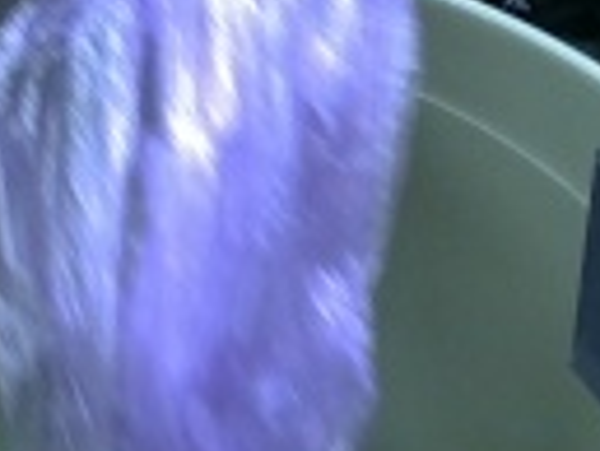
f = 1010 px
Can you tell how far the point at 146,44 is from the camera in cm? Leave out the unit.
17.6
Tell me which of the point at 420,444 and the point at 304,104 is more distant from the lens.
point at 420,444
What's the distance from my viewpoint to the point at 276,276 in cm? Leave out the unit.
17.7
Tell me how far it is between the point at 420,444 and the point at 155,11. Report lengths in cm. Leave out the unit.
17.6
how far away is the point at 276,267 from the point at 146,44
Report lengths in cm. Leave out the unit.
4.5
